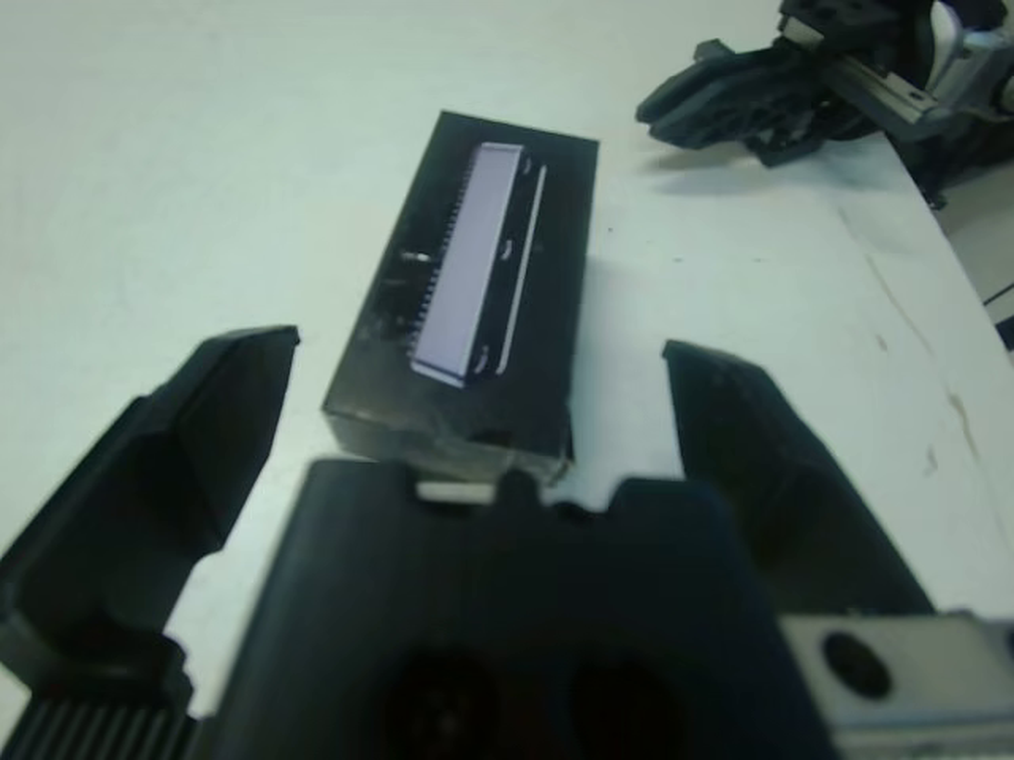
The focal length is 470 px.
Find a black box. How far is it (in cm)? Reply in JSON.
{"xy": [452, 380], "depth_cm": 11.5}
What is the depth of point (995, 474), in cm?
16.7
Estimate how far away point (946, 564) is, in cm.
14.9
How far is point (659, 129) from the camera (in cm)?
19.3
